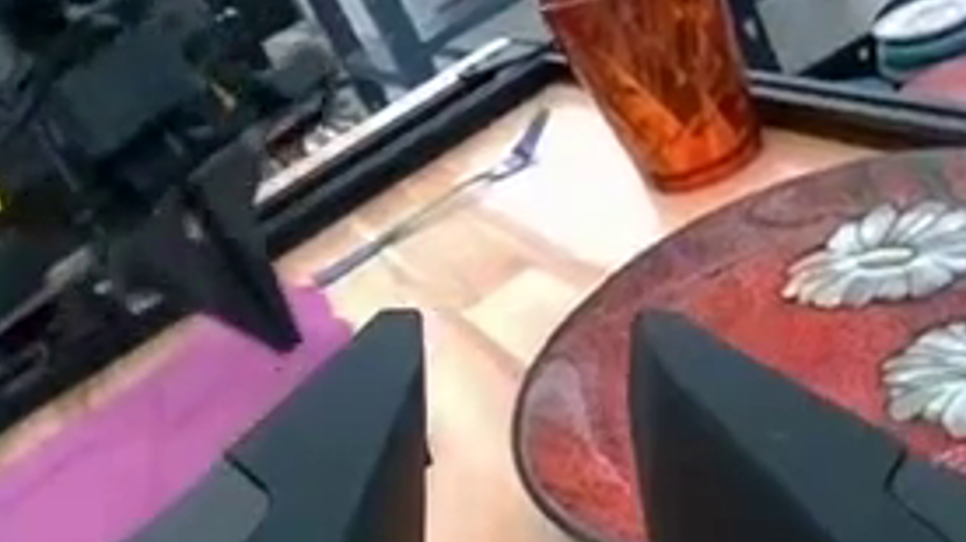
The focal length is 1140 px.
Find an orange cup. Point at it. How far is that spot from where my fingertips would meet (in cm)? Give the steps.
Where the fingertips would meet: pixel (536, 364), depth ≈ 10.9 cm
Orange cup: pixel (631, 5), depth ≈ 55.5 cm
Forward = object depth - fingertip depth = 55.5 - 10.9 = 44.6 cm
Right of the fingertips ≈ 9.0 cm
Down from the fingertips ≈ -10.0 cm
Straight-line distance = √(forward² + right² + down²) = √(44.6² + 9.0² + (-10.0)²) = 46.6 cm
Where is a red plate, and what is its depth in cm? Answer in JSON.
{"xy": [943, 277], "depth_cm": 39.2}
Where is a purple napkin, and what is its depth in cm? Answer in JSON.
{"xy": [19, 529], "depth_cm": 58.8}
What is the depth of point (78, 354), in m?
0.74
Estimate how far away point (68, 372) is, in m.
0.74
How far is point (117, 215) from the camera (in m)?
0.44
